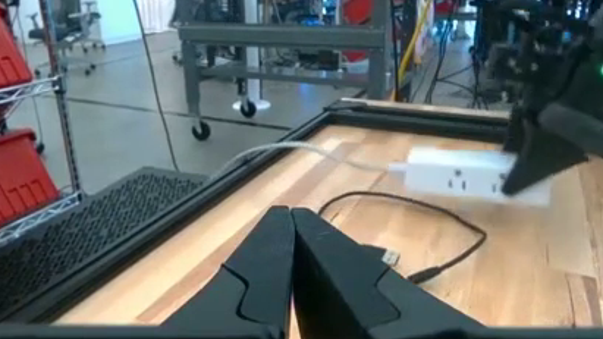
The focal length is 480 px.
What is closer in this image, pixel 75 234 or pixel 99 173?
pixel 75 234

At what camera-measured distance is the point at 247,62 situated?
3.031 m

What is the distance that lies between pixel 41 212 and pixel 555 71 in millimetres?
1215

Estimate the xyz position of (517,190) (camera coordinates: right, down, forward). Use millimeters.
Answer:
(201, 19, 470)

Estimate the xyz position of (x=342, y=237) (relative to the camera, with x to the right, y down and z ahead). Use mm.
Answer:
(7, 12, 90)

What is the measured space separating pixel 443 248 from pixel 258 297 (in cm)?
41.5

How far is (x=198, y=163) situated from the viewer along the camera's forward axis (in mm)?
2407

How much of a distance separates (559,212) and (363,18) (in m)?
2.077

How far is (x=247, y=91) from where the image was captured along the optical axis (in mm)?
3210

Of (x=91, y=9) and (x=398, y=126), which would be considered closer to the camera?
(x=398, y=126)

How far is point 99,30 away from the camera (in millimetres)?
4604

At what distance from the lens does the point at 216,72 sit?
292.6 centimetres

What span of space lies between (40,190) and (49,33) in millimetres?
419

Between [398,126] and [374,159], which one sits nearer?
[374,159]

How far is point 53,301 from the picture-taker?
1.162ft

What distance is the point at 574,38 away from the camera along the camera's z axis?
42.7 cm

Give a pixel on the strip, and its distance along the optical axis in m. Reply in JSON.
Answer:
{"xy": [461, 173], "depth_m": 0.499}

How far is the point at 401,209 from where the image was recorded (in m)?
0.527
